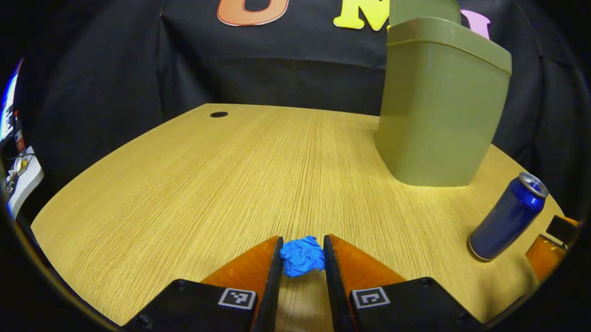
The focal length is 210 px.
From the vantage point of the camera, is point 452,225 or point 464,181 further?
point 464,181

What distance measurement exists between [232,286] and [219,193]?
0.18 meters

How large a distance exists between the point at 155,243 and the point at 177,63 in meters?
0.77

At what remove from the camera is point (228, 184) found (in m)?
0.26

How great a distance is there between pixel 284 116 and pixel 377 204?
1.314 feet

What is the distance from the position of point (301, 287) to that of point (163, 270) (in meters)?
0.13

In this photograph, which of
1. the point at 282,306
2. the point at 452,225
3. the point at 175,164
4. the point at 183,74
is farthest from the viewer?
the point at 183,74

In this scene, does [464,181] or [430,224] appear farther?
[464,181]

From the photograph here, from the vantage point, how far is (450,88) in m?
0.18

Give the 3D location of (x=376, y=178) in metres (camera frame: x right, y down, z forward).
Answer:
(0.122, 0.023, 0.286)

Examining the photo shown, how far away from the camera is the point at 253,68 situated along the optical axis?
0.61 metres

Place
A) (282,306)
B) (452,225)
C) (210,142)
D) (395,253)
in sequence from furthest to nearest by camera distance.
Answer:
(210,142) > (452,225) > (395,253) > (282,306)

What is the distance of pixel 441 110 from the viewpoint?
0.659ft

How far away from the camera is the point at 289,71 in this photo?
23.92 inches

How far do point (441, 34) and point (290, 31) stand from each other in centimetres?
55.5

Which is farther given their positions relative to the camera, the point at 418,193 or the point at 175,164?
the point at 175,164

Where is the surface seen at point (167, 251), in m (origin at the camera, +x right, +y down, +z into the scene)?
(-0.128, 0.097, 0.153)

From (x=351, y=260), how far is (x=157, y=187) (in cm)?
26.8

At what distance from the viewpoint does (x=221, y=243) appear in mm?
175

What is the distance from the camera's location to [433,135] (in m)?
0.22

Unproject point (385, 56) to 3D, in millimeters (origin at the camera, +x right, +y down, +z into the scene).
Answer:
(308, -430, 552)

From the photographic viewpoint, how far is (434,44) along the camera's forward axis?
0.508 ft

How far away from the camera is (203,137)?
0.39 meters
